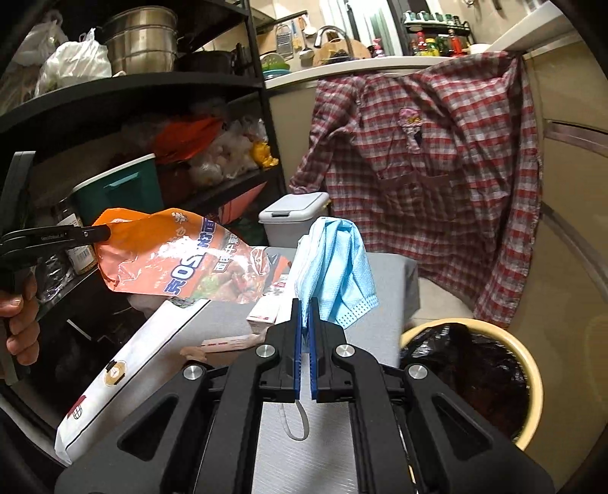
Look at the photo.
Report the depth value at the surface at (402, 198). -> 746 millimeters
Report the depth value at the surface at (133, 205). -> 412 millimeters
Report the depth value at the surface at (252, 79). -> 683 millimeters
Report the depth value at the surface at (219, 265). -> 239 millimeters
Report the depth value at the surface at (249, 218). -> 923 millimeters
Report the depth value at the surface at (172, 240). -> 235 millimeters
